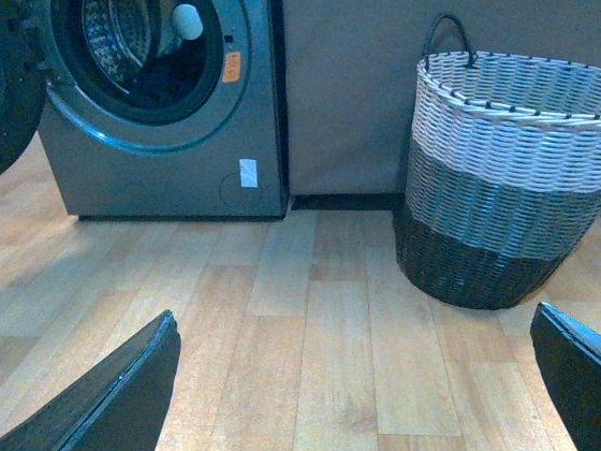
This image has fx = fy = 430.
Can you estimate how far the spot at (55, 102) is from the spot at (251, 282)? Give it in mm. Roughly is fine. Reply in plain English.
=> Roughly 622 mm in a straight line.
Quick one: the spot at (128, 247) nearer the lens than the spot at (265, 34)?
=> no
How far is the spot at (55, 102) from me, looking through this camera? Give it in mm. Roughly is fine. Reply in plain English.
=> Estimated at 996 mm.
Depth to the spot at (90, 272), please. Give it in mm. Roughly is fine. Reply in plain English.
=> The depth is 999 mm.
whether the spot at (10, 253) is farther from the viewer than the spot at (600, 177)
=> yes
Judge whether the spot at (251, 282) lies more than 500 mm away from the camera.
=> yes
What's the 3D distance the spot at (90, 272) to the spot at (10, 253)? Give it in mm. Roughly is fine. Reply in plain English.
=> It's about 245 mm.
